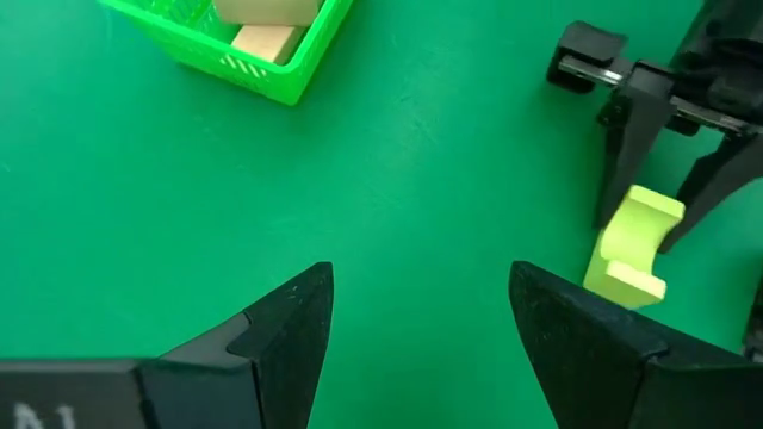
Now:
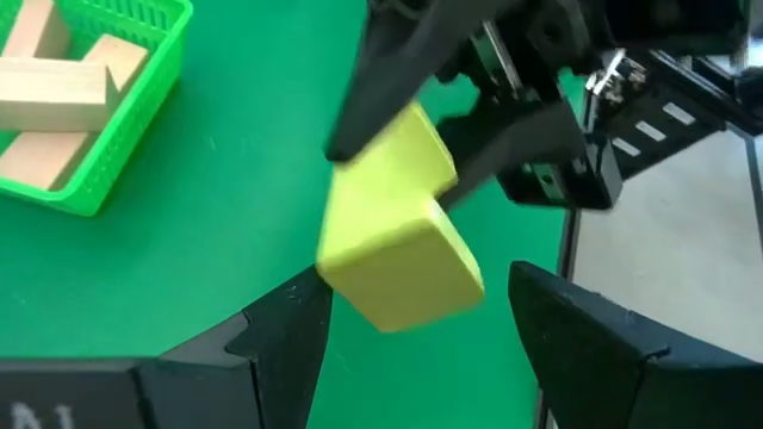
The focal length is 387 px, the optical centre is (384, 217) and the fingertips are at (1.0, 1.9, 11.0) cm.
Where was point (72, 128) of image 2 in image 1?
[283, 21]
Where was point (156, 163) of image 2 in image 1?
[345, 61]
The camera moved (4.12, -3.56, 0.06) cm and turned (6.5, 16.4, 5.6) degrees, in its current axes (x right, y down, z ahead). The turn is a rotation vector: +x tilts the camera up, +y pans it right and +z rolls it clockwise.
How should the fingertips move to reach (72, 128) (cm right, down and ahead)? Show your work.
Same point in image 1: (283, 21)
Lens distortion: small
With the camera's turn undone = (283, 21) rotated by (-6.5, -16.4, -5.6) degrees = (141, 69)
Shift in x = 141 − 72 = 69 px
Pixels from centre = 141 − 384 = -243 px
Depth = (focal length × move right − pixels from centre × move ahead) ÷ shift = (387 × 4.12 − (-243) × 0.06) ÷ 69 = (1594.44 − (-14.58)) ÷ 69 = 1609.02 ÷ 69 = 23.3 cm
Right of the camera ≈ -19.1 cm
Down from the camera ≈ -5.4 cm
Offset = (right, down, depth) − fingertips = (-19.1, -5.4, 23.3) − (1.0, 1.9, 11.0) = (-20.1, -7.3, 12.3) cm
Would closing now pinch that exact spot? no
